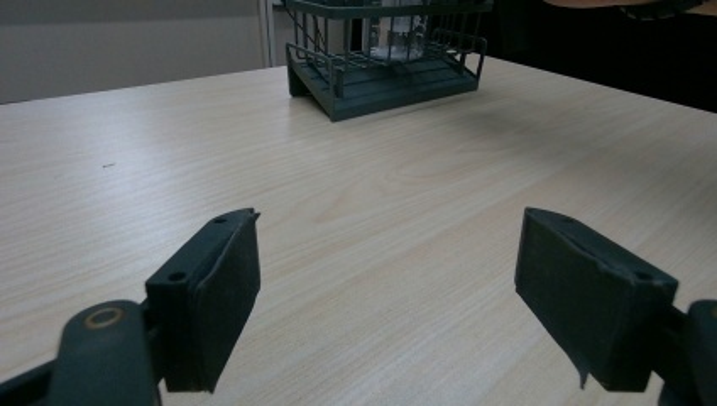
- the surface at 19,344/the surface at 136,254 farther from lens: The surface at 136,254
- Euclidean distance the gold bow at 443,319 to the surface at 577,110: Can't see any gold bow
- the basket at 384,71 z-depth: 0.444 meters
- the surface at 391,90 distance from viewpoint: 0.416 meters
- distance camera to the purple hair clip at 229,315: No purple hair clip in this image
